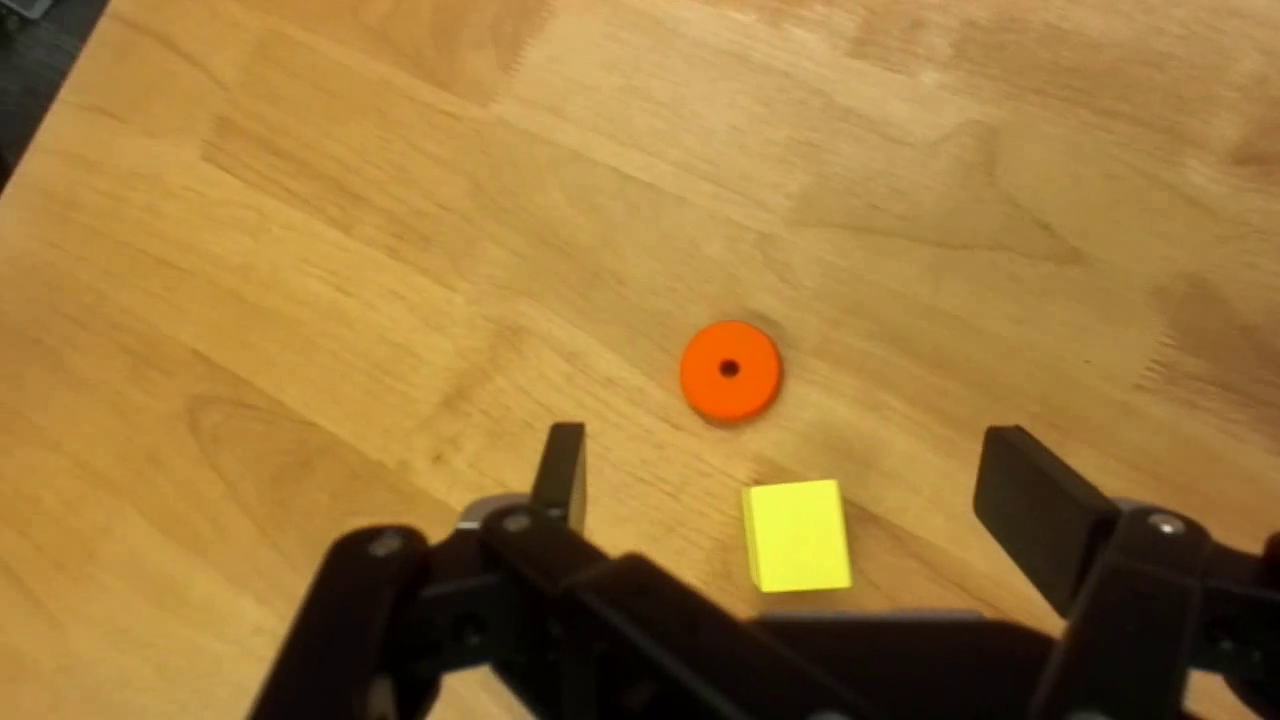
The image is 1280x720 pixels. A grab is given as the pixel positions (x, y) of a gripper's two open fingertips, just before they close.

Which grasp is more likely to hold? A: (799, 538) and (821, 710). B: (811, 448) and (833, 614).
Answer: B

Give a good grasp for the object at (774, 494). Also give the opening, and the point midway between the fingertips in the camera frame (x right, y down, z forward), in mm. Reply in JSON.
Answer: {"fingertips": [[726, 535], [876, 526]], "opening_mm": 52, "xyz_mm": [55, 58, 257]}

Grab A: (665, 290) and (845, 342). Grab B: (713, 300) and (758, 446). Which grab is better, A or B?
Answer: B

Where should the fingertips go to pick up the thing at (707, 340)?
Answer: [[665, 418], [798, 330]]

